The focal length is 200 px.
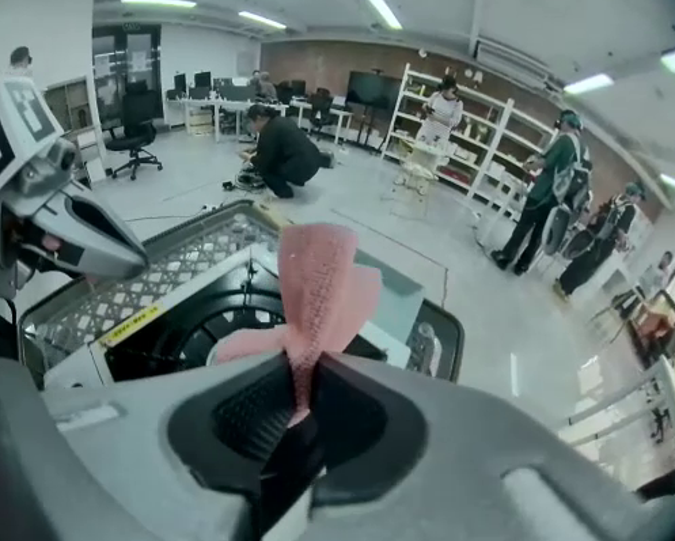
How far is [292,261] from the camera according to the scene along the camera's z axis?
0.109 meters

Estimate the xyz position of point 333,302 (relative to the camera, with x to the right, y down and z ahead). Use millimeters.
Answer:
(-2, 16, 101)

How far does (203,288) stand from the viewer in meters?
0.220

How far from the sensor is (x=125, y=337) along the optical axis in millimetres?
147

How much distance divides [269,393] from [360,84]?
5.241 meters

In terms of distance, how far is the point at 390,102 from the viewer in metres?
3.442

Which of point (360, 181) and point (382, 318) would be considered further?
point (360, 181)

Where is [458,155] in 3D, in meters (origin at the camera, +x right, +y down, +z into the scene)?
(2.451, -2.175, 3.427)

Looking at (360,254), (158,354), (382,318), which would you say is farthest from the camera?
(360,254)

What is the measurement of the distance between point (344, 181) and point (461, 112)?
186.5cm

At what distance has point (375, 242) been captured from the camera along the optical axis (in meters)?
1.745

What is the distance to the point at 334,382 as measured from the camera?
8.7cm

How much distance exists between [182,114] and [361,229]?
4683mm

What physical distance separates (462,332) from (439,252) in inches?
67.36

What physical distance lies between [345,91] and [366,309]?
5283 millimetres

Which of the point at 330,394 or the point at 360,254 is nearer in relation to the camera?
the point at 330,394

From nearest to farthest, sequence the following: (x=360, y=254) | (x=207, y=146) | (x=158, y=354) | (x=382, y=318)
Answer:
(x=158, y=354), (x=382, y=318), (x=360, y=254), (x=207, y=146)

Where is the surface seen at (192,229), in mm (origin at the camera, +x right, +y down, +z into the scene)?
(-334, -91, 392)

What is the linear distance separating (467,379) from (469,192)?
148.63 inches

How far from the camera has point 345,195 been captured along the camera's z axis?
89.47 inches

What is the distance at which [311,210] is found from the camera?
1.870m

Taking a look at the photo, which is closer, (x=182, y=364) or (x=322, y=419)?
(x=322, y=419)

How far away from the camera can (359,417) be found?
0.249 feet
